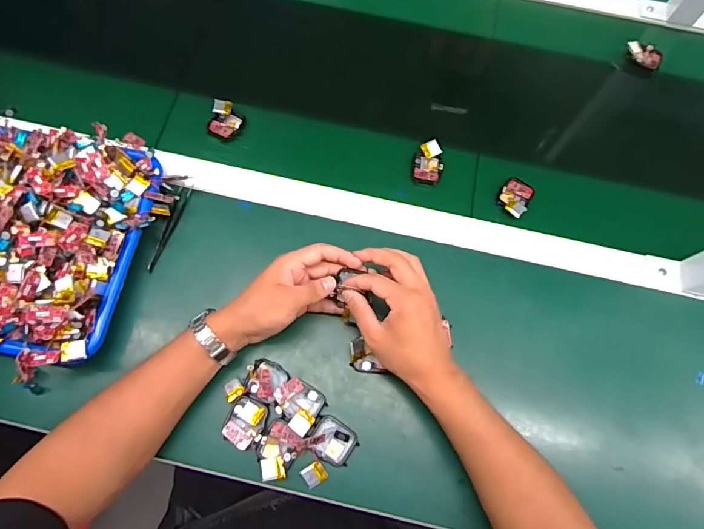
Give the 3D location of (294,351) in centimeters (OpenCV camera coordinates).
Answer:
(-6.2, 9.4, 46.7)

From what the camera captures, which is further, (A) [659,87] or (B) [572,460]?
(A) [659,87]

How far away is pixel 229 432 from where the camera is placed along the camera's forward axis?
42.9 cm

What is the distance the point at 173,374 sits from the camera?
0.40 metres

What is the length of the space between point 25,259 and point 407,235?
0.40 m

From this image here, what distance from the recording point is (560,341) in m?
0.48

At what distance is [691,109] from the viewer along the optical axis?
0.70 metres

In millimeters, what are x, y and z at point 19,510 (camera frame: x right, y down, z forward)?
(-268, 198, 347)

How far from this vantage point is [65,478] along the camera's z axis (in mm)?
357

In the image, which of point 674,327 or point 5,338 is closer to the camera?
point 5,338

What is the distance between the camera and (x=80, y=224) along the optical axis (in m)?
0.44

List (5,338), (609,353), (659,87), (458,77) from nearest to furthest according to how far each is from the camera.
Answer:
1. (5,338)
2. (609,353)
3. (659,87)
4. (458,77)

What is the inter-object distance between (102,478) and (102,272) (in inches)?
7.85

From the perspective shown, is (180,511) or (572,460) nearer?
(572,460)

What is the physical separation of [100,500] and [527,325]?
0.45 meters

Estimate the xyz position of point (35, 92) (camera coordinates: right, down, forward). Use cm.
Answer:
(-56.2, -30.5, 76.5)

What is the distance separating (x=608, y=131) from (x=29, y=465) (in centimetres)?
95.6

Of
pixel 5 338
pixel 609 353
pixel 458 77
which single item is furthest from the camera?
pixel 458 77

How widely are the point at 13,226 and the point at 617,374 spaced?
63.5 cm

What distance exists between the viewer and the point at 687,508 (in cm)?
42.8

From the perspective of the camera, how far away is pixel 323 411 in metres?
0.45

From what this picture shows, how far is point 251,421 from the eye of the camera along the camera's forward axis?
43.2 centimetres

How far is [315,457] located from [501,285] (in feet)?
0.89
